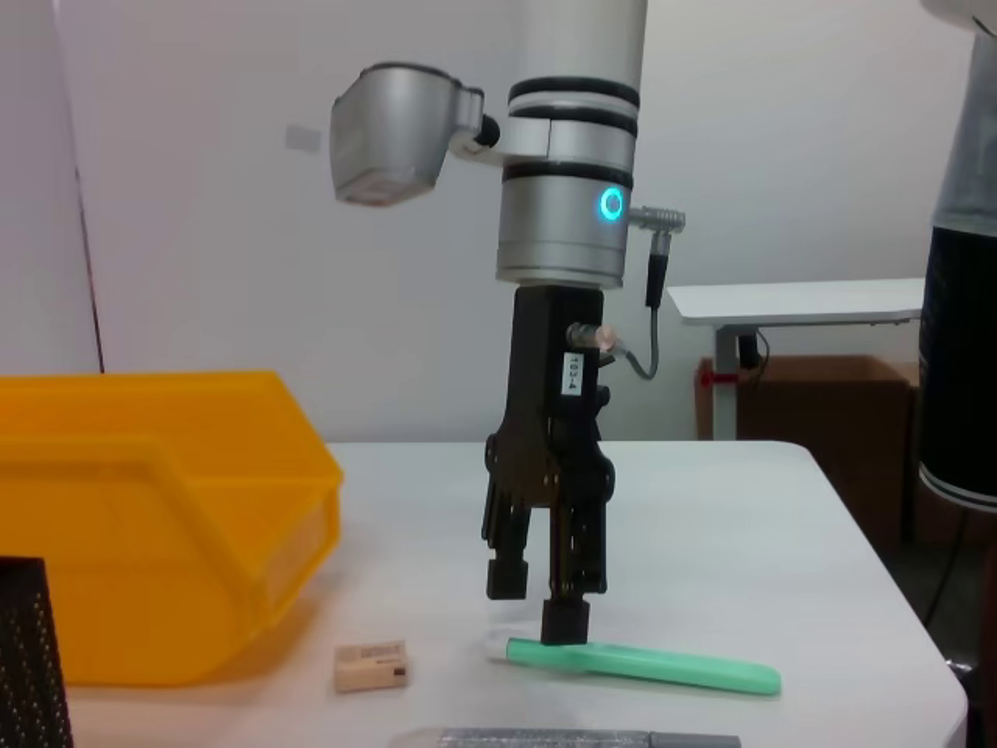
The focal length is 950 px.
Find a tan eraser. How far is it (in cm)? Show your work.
Position in the image: (365, 666)
Edge pixels: (335, 670), (407, 662)
Size in pixels = sqrt((407 - 335)^2 + (670 - 662)^2) = 72 px
True size ≈ 3.1 cm
Depth = focal length * true size / size in pixels = 950 * 3.1 / 72 = 40.9 cm
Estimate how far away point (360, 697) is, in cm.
41.6
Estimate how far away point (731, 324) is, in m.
2.169
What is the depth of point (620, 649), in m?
0.426
